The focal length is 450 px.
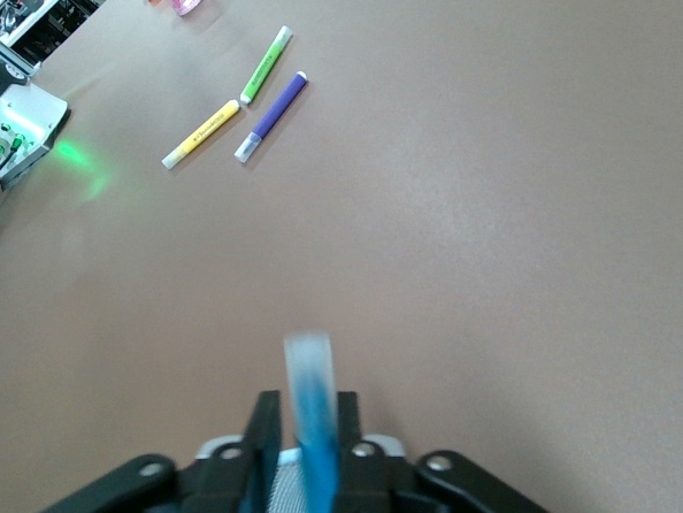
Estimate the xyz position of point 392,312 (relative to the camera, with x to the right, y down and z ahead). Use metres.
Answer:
(0.037, 0.041, 0.327)

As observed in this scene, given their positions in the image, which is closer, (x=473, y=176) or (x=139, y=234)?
(x=473, y=176)

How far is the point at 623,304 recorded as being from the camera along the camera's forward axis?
254 mm

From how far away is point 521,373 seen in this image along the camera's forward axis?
26.4 cm

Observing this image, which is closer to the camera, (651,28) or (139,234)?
(651,28)

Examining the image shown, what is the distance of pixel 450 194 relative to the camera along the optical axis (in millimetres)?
353

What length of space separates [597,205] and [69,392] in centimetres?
53.0

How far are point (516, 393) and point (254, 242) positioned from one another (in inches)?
11.03

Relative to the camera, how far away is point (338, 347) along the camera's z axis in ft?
1.101

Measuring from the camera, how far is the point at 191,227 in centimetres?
51.4

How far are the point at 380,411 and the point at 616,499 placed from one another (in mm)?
135

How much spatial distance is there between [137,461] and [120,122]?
829 mm

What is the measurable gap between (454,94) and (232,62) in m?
0.416

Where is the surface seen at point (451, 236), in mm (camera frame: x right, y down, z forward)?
(82, -15, 334)

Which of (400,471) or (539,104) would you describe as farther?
(539,104)

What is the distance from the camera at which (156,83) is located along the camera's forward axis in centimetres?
80.7

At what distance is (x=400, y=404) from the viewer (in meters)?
0.291

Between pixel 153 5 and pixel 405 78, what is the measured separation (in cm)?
94.4

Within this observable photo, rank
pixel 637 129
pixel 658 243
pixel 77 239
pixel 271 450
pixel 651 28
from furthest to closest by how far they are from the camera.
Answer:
pixel 77 239 → pixel 651 28 → pixel 637 129 → pixel 658 243 → pixel 271 450

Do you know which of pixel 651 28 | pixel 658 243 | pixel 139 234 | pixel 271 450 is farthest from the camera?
pixel 139 234

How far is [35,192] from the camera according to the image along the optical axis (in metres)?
0.850

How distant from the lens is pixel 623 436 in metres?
0.226

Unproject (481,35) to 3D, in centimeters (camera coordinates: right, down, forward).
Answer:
(13.5, -21.4, 42.7)
